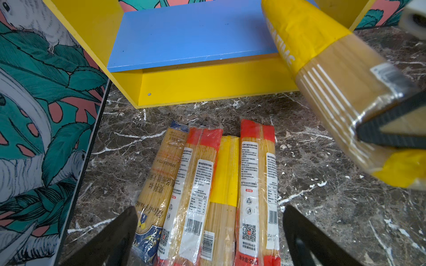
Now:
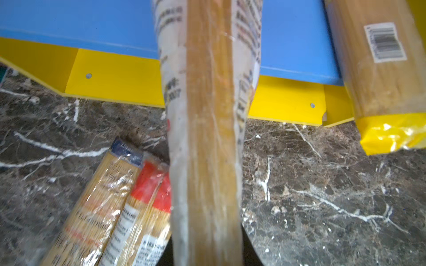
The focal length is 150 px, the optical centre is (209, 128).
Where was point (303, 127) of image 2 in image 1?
[291, 93]
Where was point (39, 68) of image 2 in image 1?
[129, 90]
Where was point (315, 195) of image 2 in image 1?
[311, 133]
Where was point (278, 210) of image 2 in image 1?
[285, 146]
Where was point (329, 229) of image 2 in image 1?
[328, 153]
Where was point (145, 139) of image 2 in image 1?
[187, 121]
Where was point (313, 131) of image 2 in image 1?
[299, 94]
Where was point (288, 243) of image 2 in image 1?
[298, 166]
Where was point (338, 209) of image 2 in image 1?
[332, 138]
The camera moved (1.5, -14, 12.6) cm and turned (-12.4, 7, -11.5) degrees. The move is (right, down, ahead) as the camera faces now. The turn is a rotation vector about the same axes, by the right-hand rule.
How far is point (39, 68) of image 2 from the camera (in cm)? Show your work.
Same point in image 1: (129, 90)
Lens distortion: small
With the camera's turn undone = (129, 90) rotated by (12.4, -7, 11.5) degrees = (109, 27)
Disparity in x = 109 - 39 = 70 px
Pixels from centre = 109 - 209 = -100 px
Depth = (focal length * move right - pixels from centre * move ahead) / disparity = (150 * 1.5 - (-100) * 12.6) / 70 = (225 - (-1260)) / 70 = 1485 / 70 = 21.2 cm
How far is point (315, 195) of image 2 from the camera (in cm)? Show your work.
Same point in image 1: (311, 133)
Lens distortion: small
With the camera's turn undone = (311, 133) rotated by (12.4, -7, 11.5) degrees = (287, 119)
Disparity in y = 119 - 195 = -76 px
Pixels from centre = 119 - 128 = -9 px
Depth = (focal length * move down - pixels from centre * move ahead) / disparity = (150 * (-14) - (-9) * 12.6) / (-76) = (-2100 - (-113.4)) / (-76) = -1986.6 / (-76) = 26.1 cm
